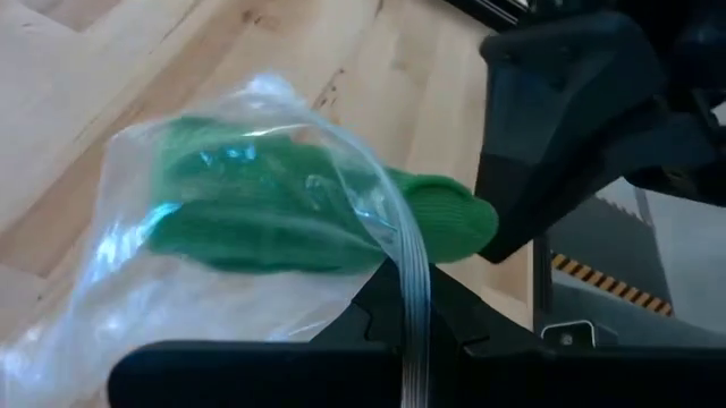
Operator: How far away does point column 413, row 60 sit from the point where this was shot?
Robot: 411 millimetres
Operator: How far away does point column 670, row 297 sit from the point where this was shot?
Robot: 1595 millimetres
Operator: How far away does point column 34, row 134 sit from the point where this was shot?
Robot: 222 millimetres
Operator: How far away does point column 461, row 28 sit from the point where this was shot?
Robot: 485 millimetres
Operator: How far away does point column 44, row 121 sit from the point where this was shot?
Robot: 228 millimetres
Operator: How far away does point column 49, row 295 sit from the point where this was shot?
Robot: 191 millimetres
